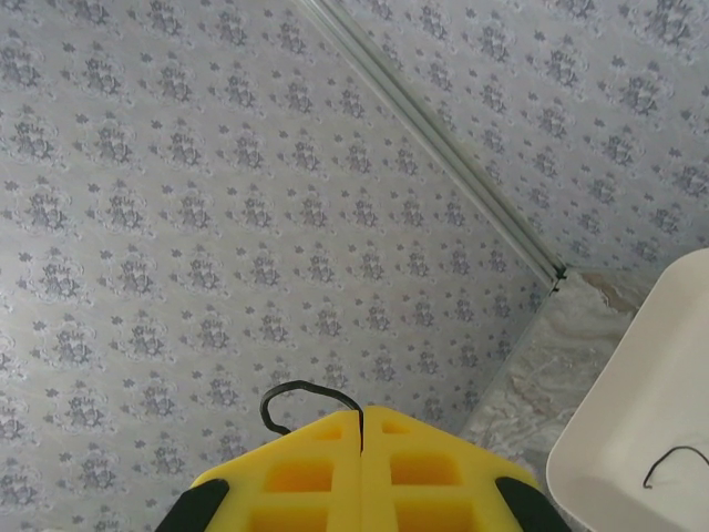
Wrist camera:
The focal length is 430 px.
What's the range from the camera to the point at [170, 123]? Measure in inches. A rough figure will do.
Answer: 23
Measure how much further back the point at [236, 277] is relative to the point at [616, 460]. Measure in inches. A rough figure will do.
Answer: 4
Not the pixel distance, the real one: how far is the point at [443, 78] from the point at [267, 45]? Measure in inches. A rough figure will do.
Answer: 10
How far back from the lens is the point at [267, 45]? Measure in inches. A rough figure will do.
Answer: 25
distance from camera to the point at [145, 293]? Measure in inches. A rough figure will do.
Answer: 23
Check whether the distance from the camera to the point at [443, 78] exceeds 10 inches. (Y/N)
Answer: Y
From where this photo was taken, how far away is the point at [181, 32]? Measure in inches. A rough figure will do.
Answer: 23
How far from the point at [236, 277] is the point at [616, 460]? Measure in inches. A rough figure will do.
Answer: 21
